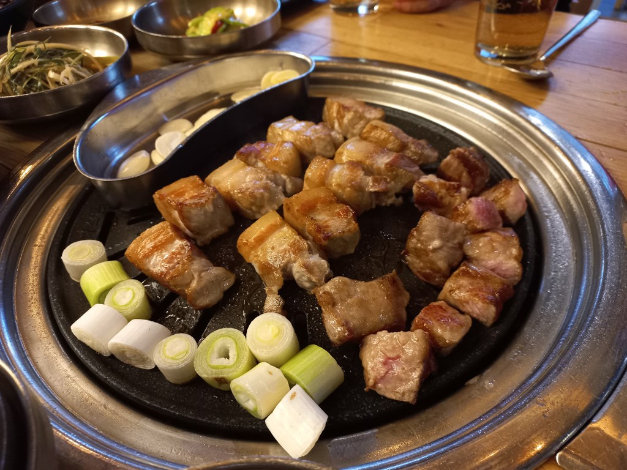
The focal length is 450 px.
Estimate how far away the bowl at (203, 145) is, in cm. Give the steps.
Edge pixels: (100, 193), (310, 58)
Real span ≈ 21.8 cm
Span in pixels = √((310 − 100)² + (193 − 58)²) = 250 px
Depth = focal length × real span / span in pixels = 450 × 21.8 / 250 = 39.2 cm
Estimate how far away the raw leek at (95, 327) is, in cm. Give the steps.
Edge pixels: (70, 326), (110, 353)
Real span ≈ 2.5 cm
Span in pixels = √((110 − 70)² + (353 − 326)²) = 48 px
Depth = focal length × real span / span in pixels = 450 × 2.5 / 48 = 23.4 cm
